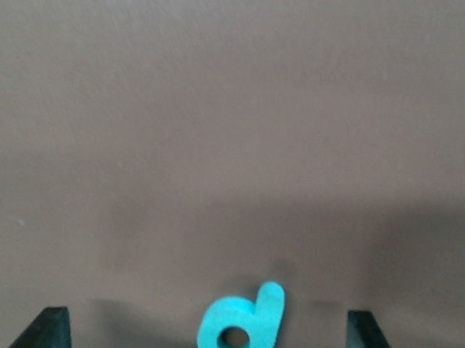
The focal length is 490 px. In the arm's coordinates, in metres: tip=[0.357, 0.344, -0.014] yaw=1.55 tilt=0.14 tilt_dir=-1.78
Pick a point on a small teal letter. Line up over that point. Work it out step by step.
Small teal letter: pixel (260, 317)
Where the gripper would land: (213, 323)
Error right in the image ≈ 0.017 m
Error up in the image ≈ 0.007 m
Image right, in the arm's axes = (cos(yaw), sin(yaw)) = (cos(1.55), sin(1.55)) = (0.021, 1.000)
Image up, in the arm's axes = (-sin(yaw), cos(yaw)) = (-1.000, 0.021)
Move = error right × image right + error up × image up = 0.017 × (0.021, 1.000) + 0.007 × (-1.000, 0.021) = (-0.007, 0.017) m
Target = tip + move = (0.357, 0.344) + (-0.007, 0.017) = (0.350, 0.361) m
Distance to move = √((-0.007)² + 0.017²) = 0.018 m
Lined up already (within 0.02 m)? 0.018 < 0.02, so yes
